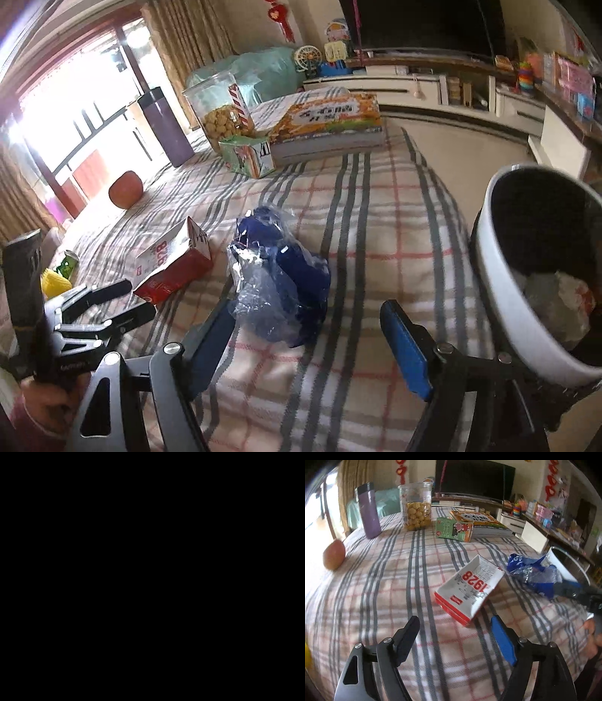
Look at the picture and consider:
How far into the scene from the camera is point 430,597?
0.14 metres

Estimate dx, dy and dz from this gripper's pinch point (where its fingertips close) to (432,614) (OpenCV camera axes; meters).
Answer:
(-0.027, -0.002, 0.000)

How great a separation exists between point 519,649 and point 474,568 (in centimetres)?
10.0

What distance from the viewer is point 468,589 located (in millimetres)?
120

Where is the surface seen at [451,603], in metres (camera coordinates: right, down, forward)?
(-0.003, 0.015, 0.110)

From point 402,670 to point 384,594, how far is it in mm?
103

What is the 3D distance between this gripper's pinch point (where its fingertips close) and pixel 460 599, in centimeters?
2.9

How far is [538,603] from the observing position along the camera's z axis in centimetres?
14.3

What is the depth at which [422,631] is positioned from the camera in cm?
11.7

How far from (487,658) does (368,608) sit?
16.3 centimetres

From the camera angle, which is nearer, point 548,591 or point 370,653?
point 370,653

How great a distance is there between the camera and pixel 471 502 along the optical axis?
1.30 m

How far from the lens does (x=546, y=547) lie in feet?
2.88

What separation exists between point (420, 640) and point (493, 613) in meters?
0.09

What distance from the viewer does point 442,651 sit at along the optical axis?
0.10 m

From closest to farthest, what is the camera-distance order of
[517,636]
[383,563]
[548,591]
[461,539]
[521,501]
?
[517,636] < [548,591] < [383,563] < [461,539] < [521,501]

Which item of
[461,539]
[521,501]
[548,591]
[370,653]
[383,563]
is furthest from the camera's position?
[521,501]

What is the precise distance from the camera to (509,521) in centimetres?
133.5

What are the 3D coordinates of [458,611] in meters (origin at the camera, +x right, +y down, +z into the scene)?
(0.003, 0.023, 0.108)

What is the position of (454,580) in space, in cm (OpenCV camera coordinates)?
(-0.1, -0.7, 12.2)

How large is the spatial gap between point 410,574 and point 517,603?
0.17 m

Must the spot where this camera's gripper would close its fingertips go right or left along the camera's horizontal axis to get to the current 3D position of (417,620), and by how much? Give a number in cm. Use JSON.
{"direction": "left", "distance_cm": 3.6}

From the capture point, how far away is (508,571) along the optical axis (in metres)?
0.18

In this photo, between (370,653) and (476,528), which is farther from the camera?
(476,528)

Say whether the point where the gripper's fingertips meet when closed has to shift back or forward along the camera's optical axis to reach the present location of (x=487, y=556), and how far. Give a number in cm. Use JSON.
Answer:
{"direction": "forward", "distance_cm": 7.4}

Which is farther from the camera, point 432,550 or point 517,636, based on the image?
point 432,550

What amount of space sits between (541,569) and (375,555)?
0.33 metres
